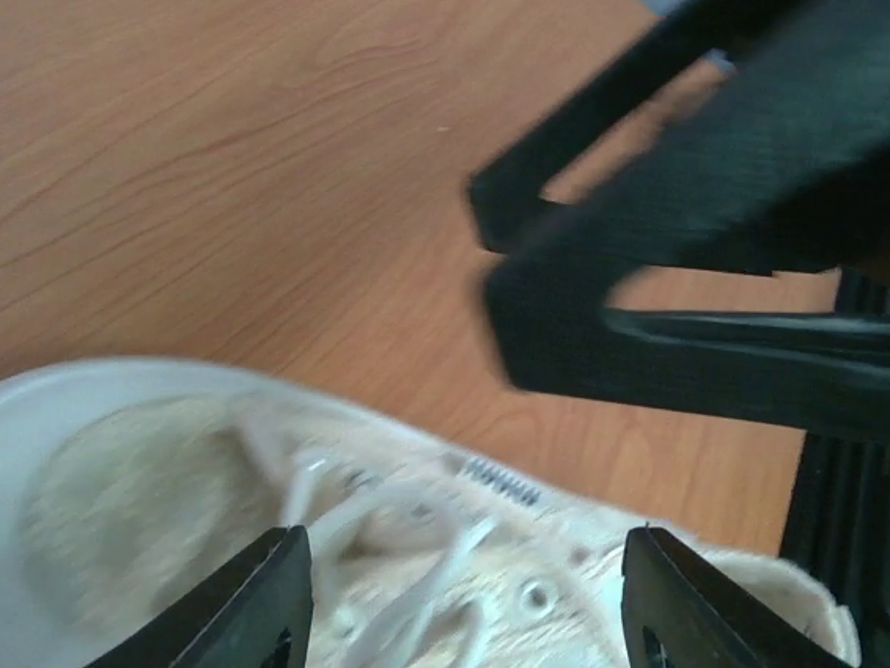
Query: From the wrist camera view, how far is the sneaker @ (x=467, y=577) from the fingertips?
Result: 0.056 m
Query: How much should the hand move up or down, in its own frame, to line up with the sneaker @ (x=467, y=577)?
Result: down: 0.041 m
